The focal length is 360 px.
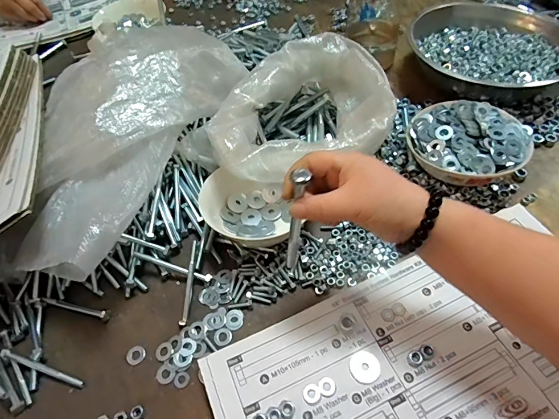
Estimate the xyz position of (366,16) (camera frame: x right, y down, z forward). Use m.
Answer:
(0.159, -0.351, 0.656)

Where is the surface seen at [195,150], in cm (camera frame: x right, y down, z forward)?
(-11.7, -8.3, 50.3)

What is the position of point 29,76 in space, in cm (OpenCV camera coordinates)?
(-38.0, -20.2, 54.8)

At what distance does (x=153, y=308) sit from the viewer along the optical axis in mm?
430

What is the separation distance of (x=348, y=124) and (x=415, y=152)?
9.1cm

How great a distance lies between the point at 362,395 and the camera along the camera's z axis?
1.107 ft

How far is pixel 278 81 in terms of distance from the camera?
1.532ft

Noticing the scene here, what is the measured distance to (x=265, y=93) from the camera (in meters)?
0.462

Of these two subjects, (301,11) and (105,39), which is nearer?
(105,39)

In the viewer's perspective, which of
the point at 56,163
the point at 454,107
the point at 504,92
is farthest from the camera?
the point at 504,92

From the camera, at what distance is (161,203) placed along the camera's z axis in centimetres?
48.4

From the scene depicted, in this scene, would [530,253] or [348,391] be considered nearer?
[530,253]

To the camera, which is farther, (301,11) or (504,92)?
(301,11)

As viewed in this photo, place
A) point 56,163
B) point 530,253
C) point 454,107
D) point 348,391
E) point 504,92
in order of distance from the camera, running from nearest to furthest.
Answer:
point 530,253
point 348,391
point 56,163
point 454,107
point 504,92

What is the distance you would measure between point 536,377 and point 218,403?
295 mm

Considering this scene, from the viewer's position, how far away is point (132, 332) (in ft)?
1.364

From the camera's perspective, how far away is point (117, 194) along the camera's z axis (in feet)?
1.335

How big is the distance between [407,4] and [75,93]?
0.671 meters

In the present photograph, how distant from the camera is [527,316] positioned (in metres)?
0.262

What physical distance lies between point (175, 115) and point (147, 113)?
35 millimetres

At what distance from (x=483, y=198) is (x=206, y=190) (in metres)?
0.352

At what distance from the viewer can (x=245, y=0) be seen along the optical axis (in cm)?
84.2

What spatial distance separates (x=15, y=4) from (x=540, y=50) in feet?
3.430
